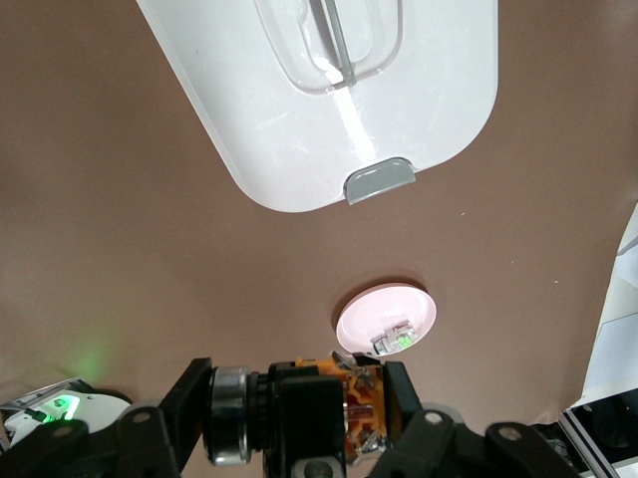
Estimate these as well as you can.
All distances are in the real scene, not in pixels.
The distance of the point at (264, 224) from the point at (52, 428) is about 443 mm.
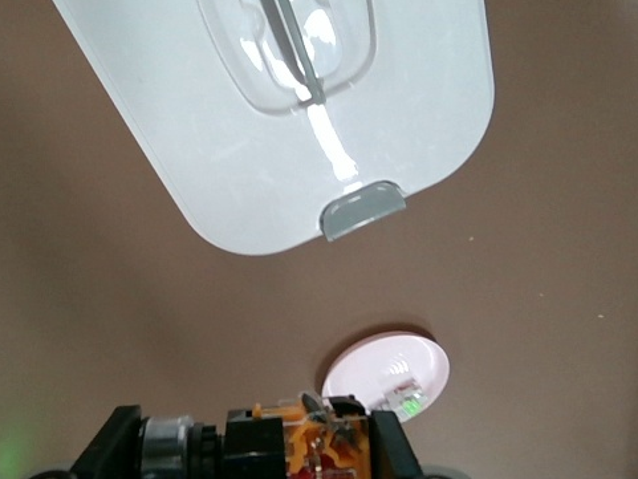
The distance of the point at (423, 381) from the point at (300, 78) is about 532 mm.
